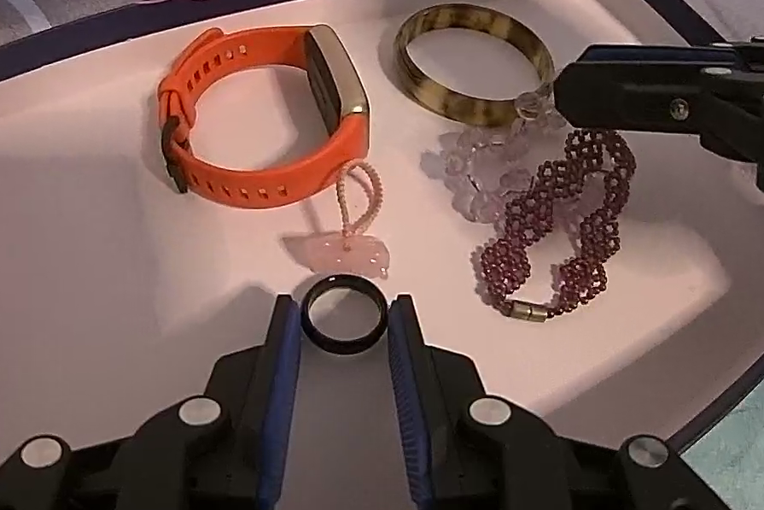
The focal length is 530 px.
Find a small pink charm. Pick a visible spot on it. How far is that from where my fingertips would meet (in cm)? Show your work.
Where the fingertips would meet: pixel (339, 317), depth ≈ 13.1 cm
Small pink charm: pixel (333, 251), depth ≈ 14.0 cm
Ahead = object depth - fingertip depth = 14.0 - 13.1 = 0.9 cm
Right of the fingertips ≈ -0.2 cm
Down from the fingertips ≈ -1.6 cm
Straight-line distance = √(ahead² + right² + down²) = √(0.9² + (-0.2)² + (-1.6)²) = 1.8 cm
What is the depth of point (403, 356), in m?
0.099
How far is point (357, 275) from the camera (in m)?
0.137
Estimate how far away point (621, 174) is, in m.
0.148
